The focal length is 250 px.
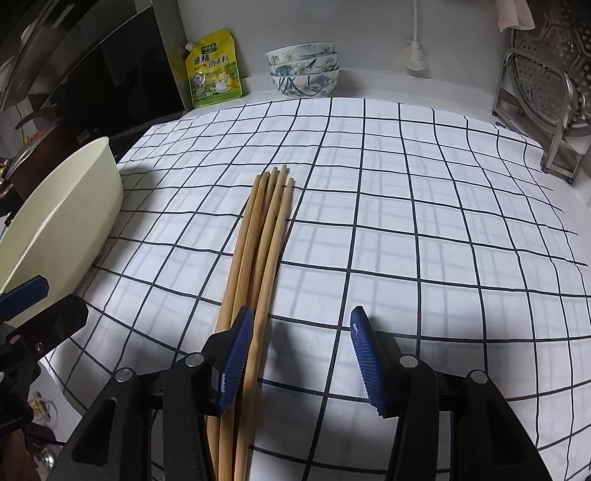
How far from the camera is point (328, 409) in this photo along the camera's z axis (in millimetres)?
101

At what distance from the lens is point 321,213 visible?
190 millimetres

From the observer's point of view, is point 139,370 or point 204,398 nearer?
point 204,398

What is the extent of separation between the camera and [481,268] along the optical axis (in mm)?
137

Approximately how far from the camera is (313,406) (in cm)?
10.3

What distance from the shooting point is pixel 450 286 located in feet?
0.44

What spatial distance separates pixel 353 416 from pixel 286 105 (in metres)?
0.37

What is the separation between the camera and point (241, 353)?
0.09 m

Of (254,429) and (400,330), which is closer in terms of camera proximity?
(254,429)

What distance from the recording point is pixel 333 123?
29.1 centimetres

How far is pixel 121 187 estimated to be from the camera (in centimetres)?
24.4

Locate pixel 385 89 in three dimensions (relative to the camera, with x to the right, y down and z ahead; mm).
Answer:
(172, -301, 393)

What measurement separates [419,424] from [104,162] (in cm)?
31.0

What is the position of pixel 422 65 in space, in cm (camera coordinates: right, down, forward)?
(23.1, -33.2, 32.6)

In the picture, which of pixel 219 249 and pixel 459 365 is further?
pixel 219 249

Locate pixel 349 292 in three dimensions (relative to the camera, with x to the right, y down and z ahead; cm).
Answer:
(3.3, 3.1, 14.3)

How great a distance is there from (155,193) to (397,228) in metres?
0.26

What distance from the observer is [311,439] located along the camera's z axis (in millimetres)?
91

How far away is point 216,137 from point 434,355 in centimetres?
35.0

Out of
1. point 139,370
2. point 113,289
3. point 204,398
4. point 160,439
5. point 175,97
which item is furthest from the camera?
point 175,97

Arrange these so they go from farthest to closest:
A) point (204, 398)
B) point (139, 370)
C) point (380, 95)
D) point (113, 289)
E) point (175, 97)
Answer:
1. point (175, 97)
2. point (380, 95)
3. point (113, 289)
4. point (139, 370)
5. point (204, 398)
